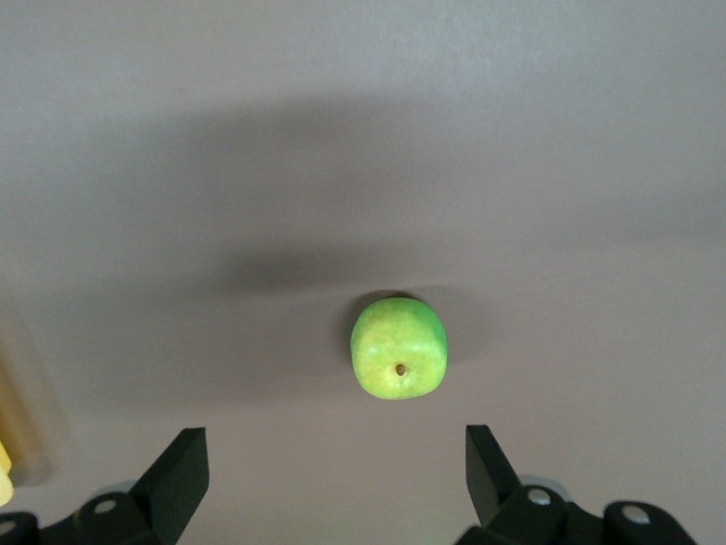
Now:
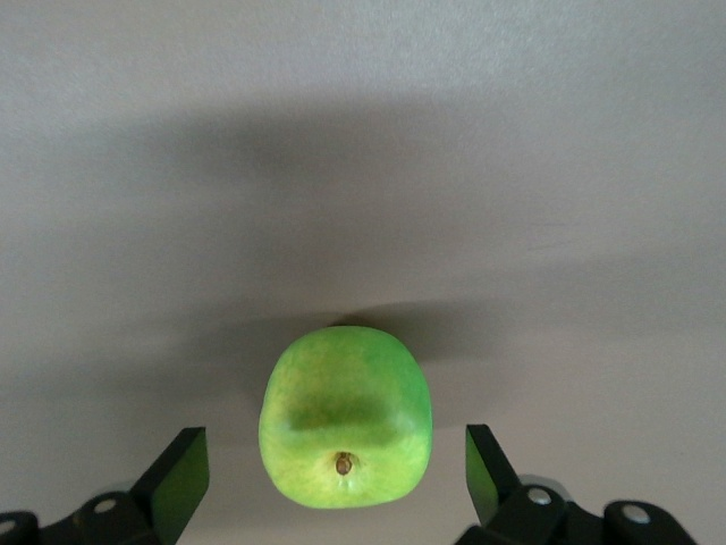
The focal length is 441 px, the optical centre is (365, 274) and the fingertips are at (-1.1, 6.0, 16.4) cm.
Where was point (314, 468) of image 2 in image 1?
[385, 371]
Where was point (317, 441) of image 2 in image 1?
[388, 354]
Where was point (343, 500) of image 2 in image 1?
[398, 391]
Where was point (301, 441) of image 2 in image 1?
[380, 354]
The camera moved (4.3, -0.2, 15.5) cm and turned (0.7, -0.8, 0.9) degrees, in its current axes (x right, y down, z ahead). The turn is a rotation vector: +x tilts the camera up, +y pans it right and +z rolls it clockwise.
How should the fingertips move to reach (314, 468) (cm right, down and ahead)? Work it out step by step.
Same point in image 1: (385, 371)
Lens distortion: small
Corrected for the turn = (385, 371) rotated by (-0.7, 0.8, -0.9) degrees = (393, 376)
Disparity in y = 376 - 468 = -92 px
Pixels from centre = 376 - 274 = 102 px
Depth = (focal length × move down - pixels from centre × move ahead) / disparity = (441 × (-0.2) - 102 × 15.5) / (-92) = (-88.2 - 1581) / (-92) = -1669.2 / (-92) = 18.1 cm
Right of the camera = (x - centre x) × depth / focal length = (314 - 365) × 18.1 / 441 = -2.1 cm
Down from the camera = (y - centre y) × depth / focal length = (468 - 274) × 18.1 / 441 = 8.0 cm
Offset = (right, down, depth) - fingertips = (-2.1, 8.0, 18.1) - (-1.1, 6.0, 16.4) = (-1.0, 2.0, 1.7) cm
Between the fingers? no
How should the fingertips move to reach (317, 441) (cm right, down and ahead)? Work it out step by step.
Same point in image 1: (388, 354)
Lens distortion: small
Corrected for the turn = (388, 354) rotated by (-0.7, 0.8, -0.9) degrees = (396, 359)
Disparity in y = 359 - 441 = -82 px
Pixels from centre = 359 - 274 = 85 px
Depth = (focal length × move down - pixels from centre × move ahead) / disparity = (441 × (-0.2) - 85 × 15.5) / (-82) = (-88.2 - 1317.5) / (-82) = -1405.7 / (-82) = 17.1 cm
Right of the camera = (x - centre x) × depth / focal length = (317 - 365) × 17.1 / 441 = -1.9 cm
Down from the camera = (y - centre y) × depth / focal length = (441 - 274) × 17.1 / 441 = 6.5 cm
Offset = (right, down, depth) - fingertips = (-1.9, 6.5, 17.1) - (-1.1, 6.0, 16.4) = (-0.8, 0.5, 0.7) cm
Between the fingers? maybe
